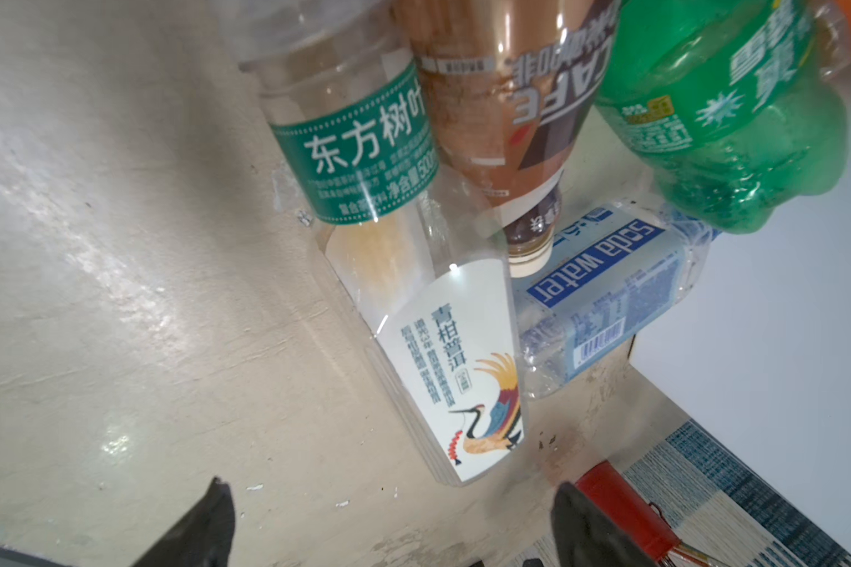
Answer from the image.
Suppose a coordinate system puts the brown bottle at pixel 511,30 at a lower x than the green bottle at pixel 714,97. Toward which image side, right or left, does x increase?
=> Right
If a scanner swept across the photo starting from its right edge, which would it reach first, the brown bottle at pixel 511,30 or the green bottle at pixel 714,97?
=> The green bottle
